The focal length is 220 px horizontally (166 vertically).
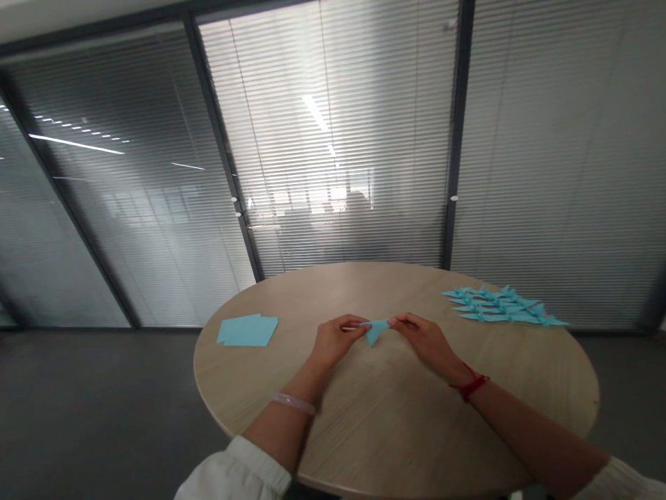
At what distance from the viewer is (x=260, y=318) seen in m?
0.587

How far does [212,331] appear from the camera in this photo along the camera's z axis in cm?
53.7

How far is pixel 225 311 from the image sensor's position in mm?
638

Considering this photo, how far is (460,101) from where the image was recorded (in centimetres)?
93.7

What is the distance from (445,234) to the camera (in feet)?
3.948

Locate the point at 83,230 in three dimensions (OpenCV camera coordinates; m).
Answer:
(-1.692, -0.174, 1.418)

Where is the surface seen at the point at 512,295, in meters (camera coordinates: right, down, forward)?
(0.481, 0.162, 0.621)

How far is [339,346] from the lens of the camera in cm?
36.3

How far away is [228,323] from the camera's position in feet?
1.874

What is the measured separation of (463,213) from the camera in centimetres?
115.3

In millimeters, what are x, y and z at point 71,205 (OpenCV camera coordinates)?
(-1695, -388, 1353)

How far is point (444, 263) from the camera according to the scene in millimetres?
1290

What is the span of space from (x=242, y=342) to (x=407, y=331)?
360mm
